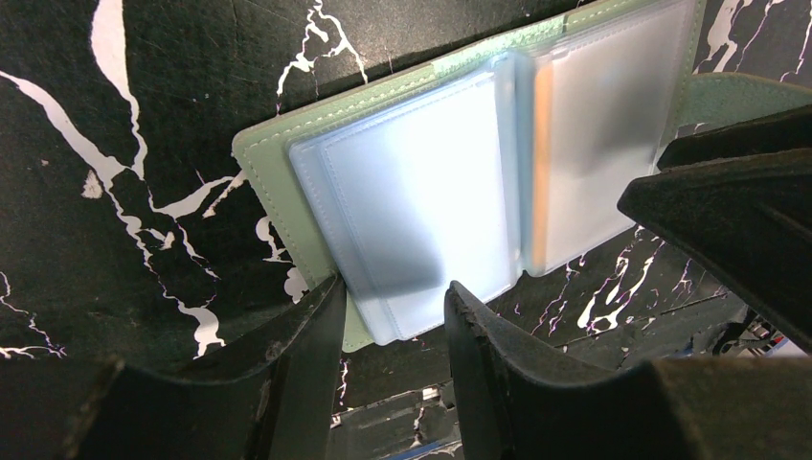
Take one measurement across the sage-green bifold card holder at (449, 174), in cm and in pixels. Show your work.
Physical size ≈ 15.3 cm
Opposite edges: (290, 252), (693, 58)
Size in the image = √((693 − 290)² + (252 − 58)²) = 447 px
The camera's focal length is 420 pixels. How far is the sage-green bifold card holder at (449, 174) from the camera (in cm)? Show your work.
Depth = focal length × physical size ÷ size in the image = 420 × 15.3 ÷ 447 = 14.4 cm
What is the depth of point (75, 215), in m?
0.106
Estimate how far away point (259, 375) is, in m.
0.063
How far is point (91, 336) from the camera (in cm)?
12.8
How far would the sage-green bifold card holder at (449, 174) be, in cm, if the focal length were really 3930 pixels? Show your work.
Depth = focal length × physical size ÷ size in the image = 3930 × 15.3 ÷ 447 = 134.5 cm
